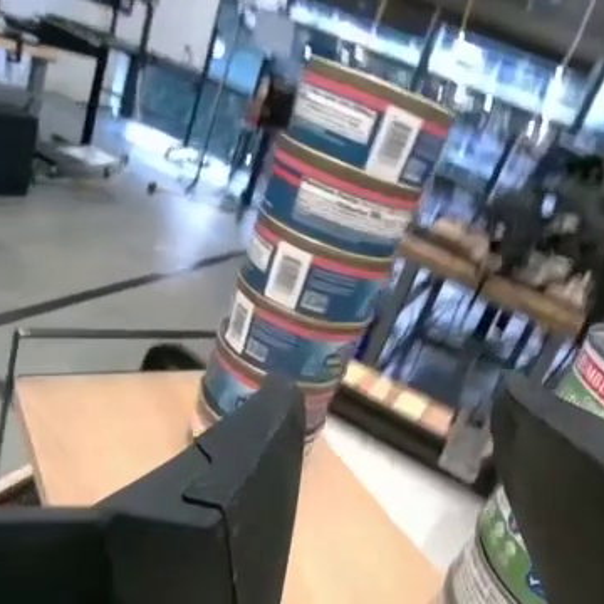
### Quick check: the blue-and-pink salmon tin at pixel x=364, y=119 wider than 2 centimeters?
yes

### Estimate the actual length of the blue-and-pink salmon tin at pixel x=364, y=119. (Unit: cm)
7.8 centimeters

